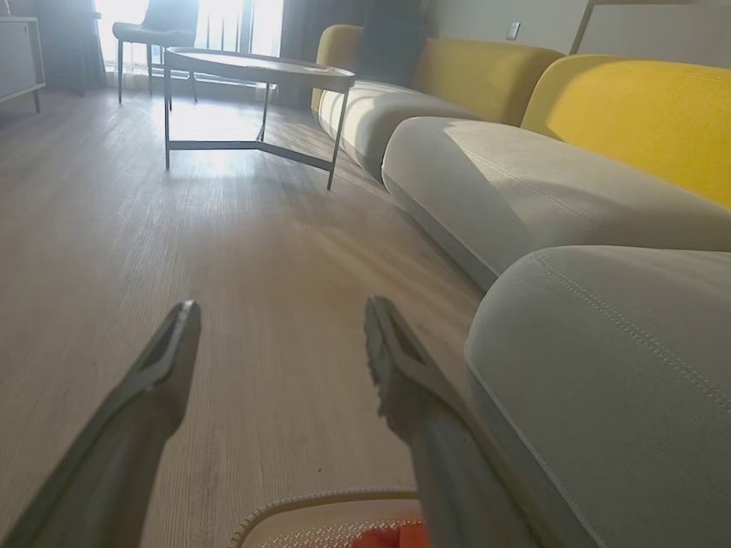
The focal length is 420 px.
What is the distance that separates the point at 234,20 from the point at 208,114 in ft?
4.030

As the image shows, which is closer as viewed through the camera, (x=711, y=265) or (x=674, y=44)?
(x=711, y=265)

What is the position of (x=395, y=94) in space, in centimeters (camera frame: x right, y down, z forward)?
(14.2, -88.7, 206.0)

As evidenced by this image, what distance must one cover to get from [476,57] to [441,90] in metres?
0.284

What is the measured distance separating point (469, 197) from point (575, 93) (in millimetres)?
812

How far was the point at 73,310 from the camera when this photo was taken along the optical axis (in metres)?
0.802

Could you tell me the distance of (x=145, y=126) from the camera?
212.0cm

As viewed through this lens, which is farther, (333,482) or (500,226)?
(500,226)

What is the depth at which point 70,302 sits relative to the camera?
32.18 inches

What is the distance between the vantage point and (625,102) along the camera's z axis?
150.6 centimetres

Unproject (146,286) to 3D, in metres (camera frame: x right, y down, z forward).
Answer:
(-0.519, 0.030, 0.923)

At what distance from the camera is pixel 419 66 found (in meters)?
2.677

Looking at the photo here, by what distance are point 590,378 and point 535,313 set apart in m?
0.113

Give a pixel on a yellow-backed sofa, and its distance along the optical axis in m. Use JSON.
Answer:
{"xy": [671, 128], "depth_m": 1.386}

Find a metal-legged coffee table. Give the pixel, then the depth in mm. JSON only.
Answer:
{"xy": [253, 71], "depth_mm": 1427}

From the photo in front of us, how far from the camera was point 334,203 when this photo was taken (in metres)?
1.601

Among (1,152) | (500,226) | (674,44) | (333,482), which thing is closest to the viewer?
(333,482)

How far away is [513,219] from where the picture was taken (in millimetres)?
1040

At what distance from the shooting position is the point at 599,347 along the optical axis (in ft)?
1.822
